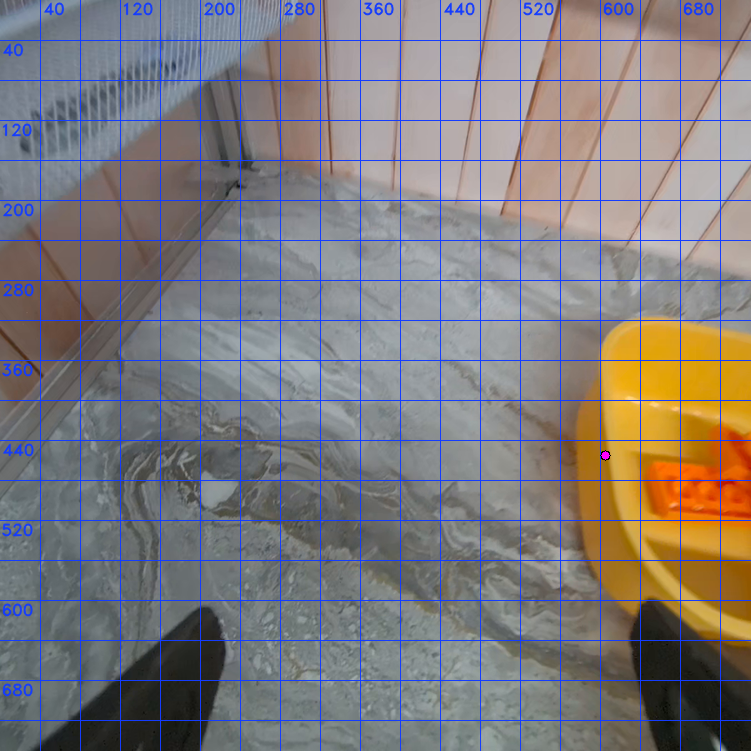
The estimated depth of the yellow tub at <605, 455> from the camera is 20.1 centimetres.
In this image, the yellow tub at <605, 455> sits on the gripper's right.
